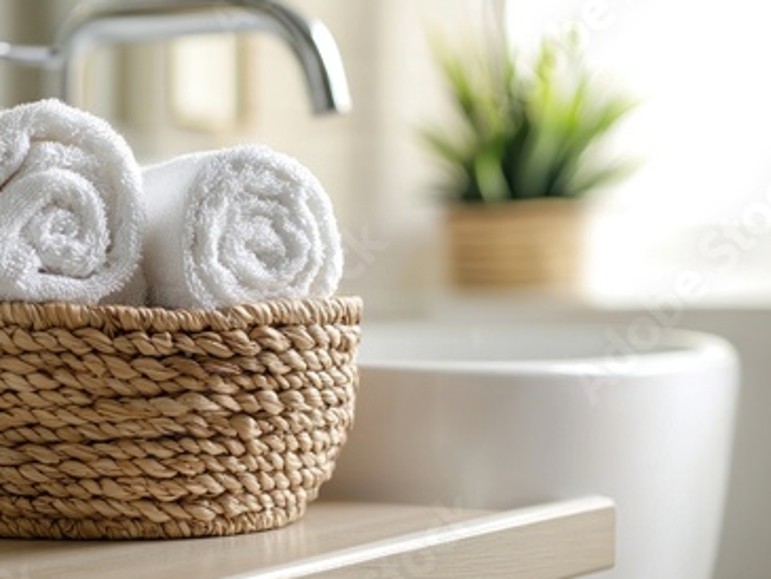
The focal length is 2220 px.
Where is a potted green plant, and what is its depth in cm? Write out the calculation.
Location: (522, 159)
Opposite edges: (512, 284), (546, 39)
Size in the image = sqrt((546 - 512)^2 + (284 - 39)^2) = 247 px
True size ≈ 26.3 cm
Depth = focal length * true size / size in the image = 2220 * 26.3 / 247 = 236.4 cm
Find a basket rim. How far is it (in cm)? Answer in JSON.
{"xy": [26, 313], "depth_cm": 107.4}
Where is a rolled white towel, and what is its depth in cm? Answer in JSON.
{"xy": [15, 212], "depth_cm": 108.0}
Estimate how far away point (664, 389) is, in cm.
132.4
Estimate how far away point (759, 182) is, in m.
2.27
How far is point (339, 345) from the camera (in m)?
1.16
